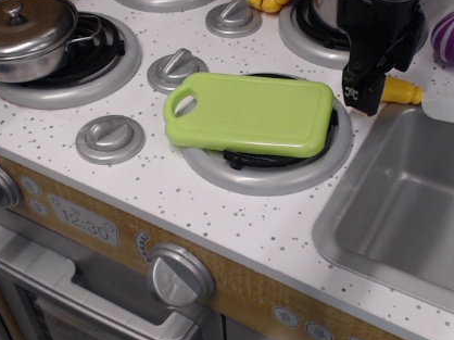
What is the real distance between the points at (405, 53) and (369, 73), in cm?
7.0
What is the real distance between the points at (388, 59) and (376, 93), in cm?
7.5
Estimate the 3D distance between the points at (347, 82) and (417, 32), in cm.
7.3
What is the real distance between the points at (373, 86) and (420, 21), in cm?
7.4
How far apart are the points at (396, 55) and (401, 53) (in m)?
0.005
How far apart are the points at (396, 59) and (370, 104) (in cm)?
6.8
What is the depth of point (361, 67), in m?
0.463
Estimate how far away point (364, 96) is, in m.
0.491
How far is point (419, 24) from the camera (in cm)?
50.5
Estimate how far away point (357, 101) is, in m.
0.516
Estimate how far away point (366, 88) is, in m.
0.483
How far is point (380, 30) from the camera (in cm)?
46.9
